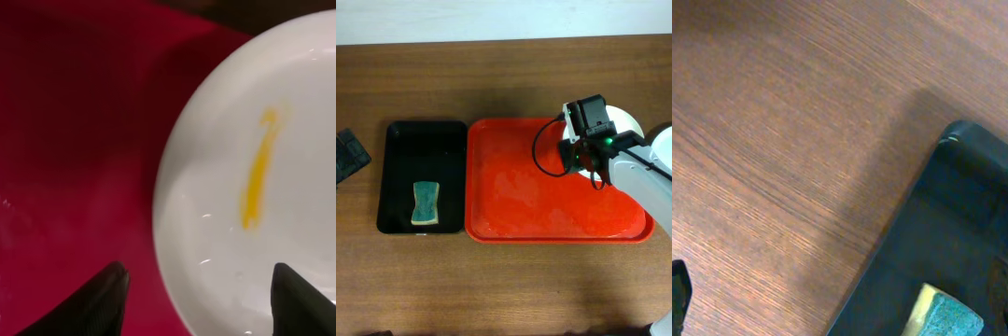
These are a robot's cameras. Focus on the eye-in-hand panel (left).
**distance camera the spot at pixel (x=172, y=268)
In cm, please.**
14.9 centimeters

**Less than 8 centimeters between the lens and the tray at (x=12, y=140)?**
nope

**From the camera's point of view, which is nearer: the spot at pixel (x=310, y=42) or the spot at pixel (x=16, y=49)?**
the spot at pixel (x=310, y=42)

